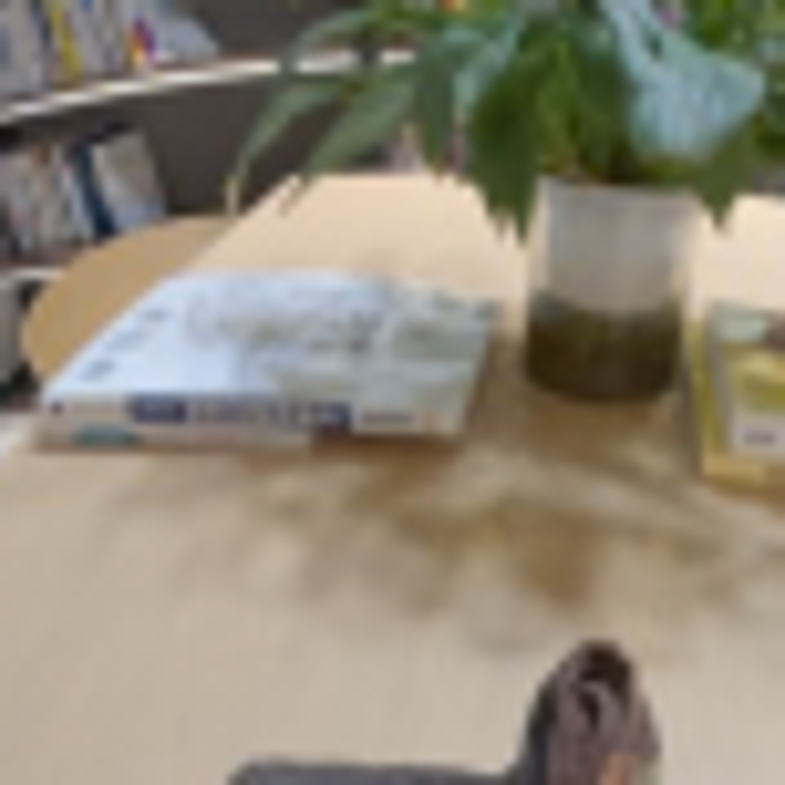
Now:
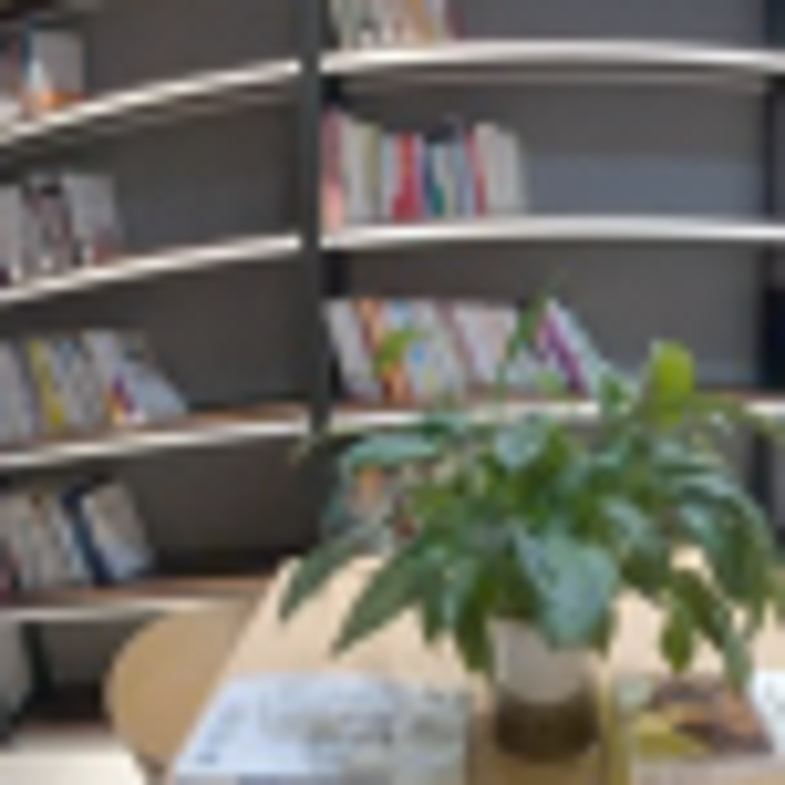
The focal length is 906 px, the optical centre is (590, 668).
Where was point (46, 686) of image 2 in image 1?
hidden
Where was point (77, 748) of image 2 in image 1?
hidden
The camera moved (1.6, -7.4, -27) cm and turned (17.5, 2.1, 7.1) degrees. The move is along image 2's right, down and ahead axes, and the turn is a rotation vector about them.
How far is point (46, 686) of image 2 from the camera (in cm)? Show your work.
Match in image 1: hidden, so can't triangulate
Estimated depth: about 246.4 cm
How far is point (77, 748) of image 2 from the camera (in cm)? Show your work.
Match in image 1: hidden, so can't triangulate
Estimated depth: about 222.4 cm
